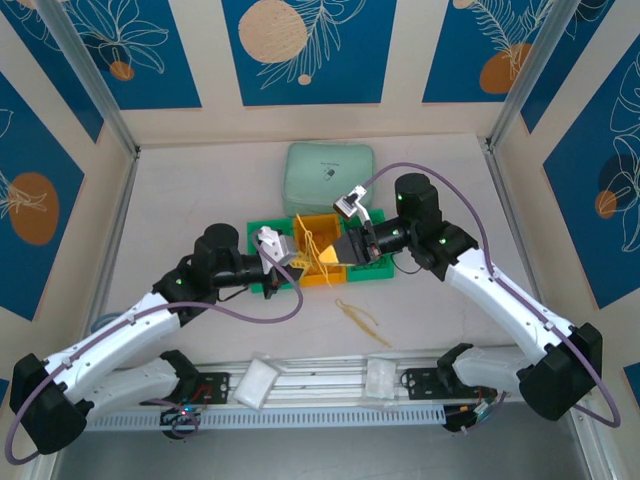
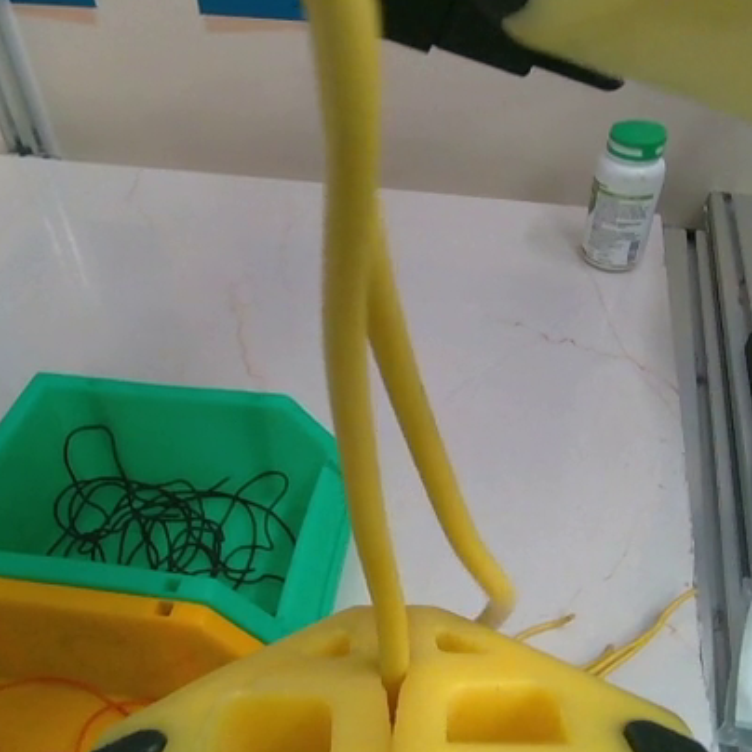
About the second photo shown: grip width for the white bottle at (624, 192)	48 millimeters
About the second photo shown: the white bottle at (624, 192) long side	115 millimeters
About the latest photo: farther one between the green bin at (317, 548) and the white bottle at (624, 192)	The white bottle
